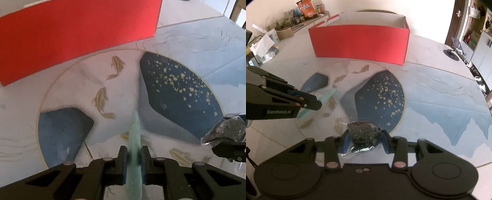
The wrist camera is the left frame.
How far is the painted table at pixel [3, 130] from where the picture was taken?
7.5 in
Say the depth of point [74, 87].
9.3 in
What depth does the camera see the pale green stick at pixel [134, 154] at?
5.2 in
